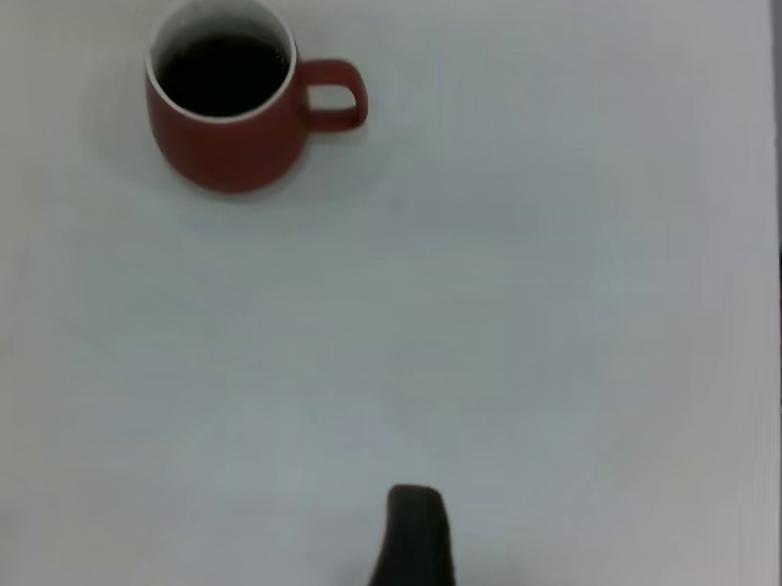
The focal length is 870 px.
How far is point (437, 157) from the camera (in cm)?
55.8
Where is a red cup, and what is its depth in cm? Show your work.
Position in the image: (237, 154)
Opposite edges: (188, 0), (293, 163)
Span in the image = sqrt((293 - 188)^2 + (163 - 0)^2) = 194 px
Real span: about 10.9 cm
Distance = focal length * real span / span in the image = 870 * 10.9 / 194 = 48.9 cm
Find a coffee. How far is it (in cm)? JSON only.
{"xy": [224, 75], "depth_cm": 51.7}
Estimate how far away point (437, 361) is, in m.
0.518
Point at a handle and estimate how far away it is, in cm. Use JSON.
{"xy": [319, 72], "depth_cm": 50.2}
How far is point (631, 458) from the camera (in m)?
0.505
